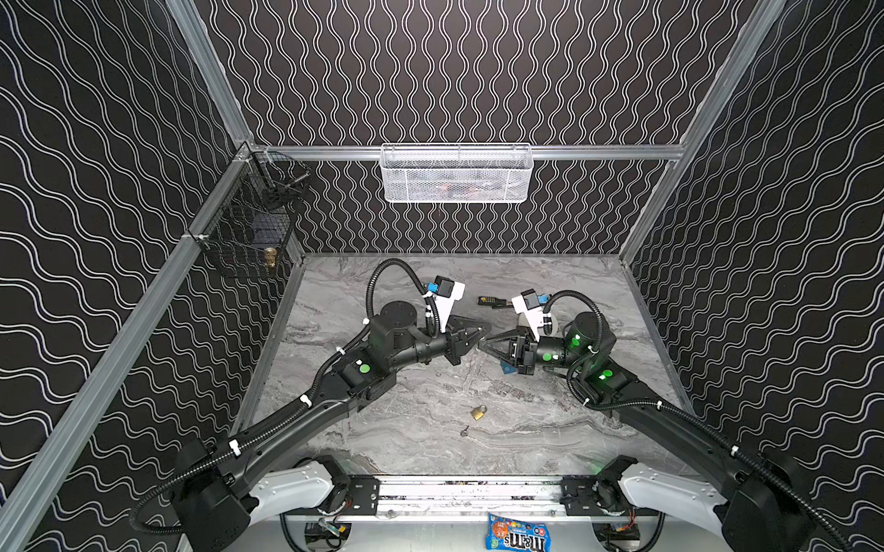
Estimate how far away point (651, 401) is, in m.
0.516
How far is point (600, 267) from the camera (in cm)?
119.3
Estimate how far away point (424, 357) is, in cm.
58.5
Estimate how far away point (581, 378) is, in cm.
59.6
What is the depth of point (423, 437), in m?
0.837
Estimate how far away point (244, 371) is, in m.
0.951
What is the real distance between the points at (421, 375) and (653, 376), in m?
0.634
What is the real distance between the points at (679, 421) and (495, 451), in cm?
44.1
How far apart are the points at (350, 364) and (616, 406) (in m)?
0.428
